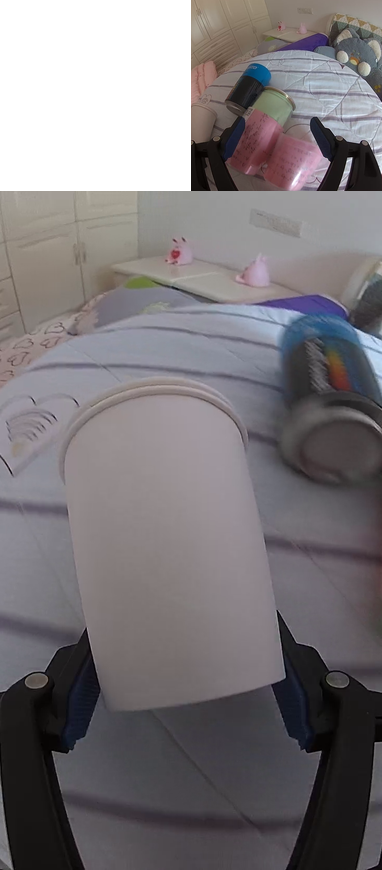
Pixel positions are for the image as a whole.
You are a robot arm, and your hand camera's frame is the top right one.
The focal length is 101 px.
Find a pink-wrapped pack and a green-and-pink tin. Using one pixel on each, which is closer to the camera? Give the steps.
Pink-wrapped pack: pixel (275, 156), depth ≈ 10.2 cm
Green-and-pink tin: pixel (272, 109), depth ≈ 13.7 cm
Comparison: 10.2 < 13.7
Closer: pink-wrapped pack
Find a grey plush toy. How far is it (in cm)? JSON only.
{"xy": [361, 62], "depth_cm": 45.9}
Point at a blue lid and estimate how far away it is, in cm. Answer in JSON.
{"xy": [259, 74], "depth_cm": 20.7}
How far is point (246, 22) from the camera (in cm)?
146.8
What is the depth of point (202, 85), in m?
0.754
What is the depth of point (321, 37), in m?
0.710
